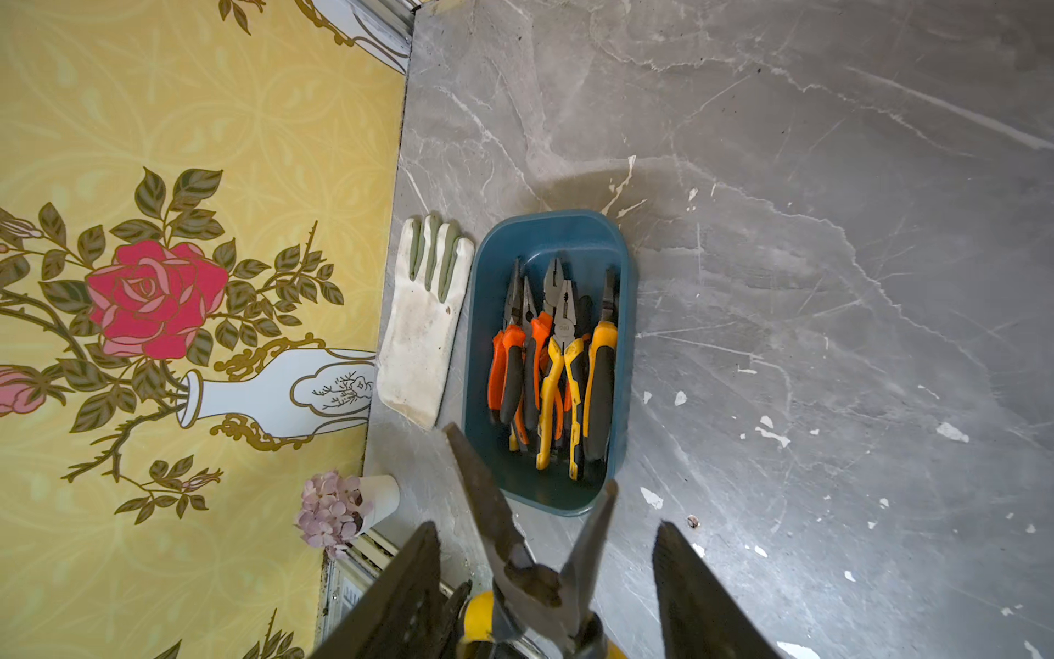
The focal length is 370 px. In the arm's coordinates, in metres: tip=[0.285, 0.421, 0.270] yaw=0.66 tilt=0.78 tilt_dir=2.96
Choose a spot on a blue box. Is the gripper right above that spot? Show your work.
Blue box: pixel (570, 228)
Spot straight below the gripper: (710, 421)
Gap right in the image ~ -0.108 m
Gap up in the image ~ 0.162 m
Image right, in the arm's axes = (cos(yaw), sin(yaw)) = (cos(0.66), sin(0.66)) = (0.790, 0.613)
Image up, in the arm's axes = (-sin(yaw), cos(yaw)) = (-0.613, 0.790)
Move = gap right * image right + gap up * image up = -0.108 * (0.790, 0.613) + 0.162 * (-0.613, 0.790) = (-0.185, 0.062) m
Goal = tip + move = (0.285, 0.421) + (-0.185, 0.062) = (0.100, 0.483) m
Length of the move = sqrt((-0.185)**2 + 0.062**2) = 0.195 m
Lined up (within 0.02 m)? 0.195 >= 0.02, so no
